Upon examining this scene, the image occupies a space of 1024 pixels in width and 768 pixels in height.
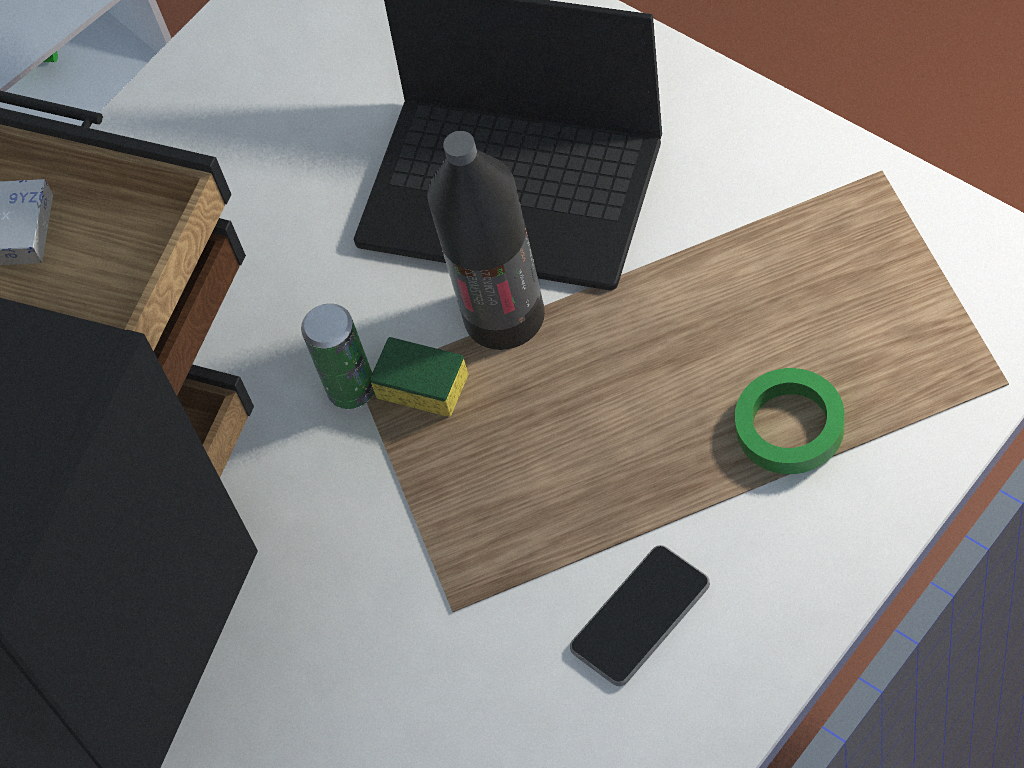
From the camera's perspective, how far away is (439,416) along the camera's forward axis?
242.8 cm

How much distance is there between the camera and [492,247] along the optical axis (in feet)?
7.53

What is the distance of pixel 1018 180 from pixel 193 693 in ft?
5.13

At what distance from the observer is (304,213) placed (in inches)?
101.87

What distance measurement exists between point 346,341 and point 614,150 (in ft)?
1.35

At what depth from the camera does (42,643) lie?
77.50 inches

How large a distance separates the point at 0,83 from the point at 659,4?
100.0cm

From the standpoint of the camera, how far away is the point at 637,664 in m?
2.25

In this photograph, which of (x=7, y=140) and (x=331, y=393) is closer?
(x=7, y=140)

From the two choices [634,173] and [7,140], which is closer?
[7,140]

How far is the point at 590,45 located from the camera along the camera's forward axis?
2.47 m

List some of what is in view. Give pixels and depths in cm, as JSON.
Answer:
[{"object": "bottle", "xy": [485, 245], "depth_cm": 228.9}, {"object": "phone", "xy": [639, 615], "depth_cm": 227.6}]

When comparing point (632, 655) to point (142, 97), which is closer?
point (632, 655)

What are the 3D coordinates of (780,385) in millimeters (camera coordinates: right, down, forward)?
(274, 2, 2367)

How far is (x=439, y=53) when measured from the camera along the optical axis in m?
2.55

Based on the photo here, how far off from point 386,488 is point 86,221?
433 mm

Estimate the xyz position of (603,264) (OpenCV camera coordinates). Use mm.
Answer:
(98, -128, 2481)

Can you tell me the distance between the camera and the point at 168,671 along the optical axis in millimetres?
2236
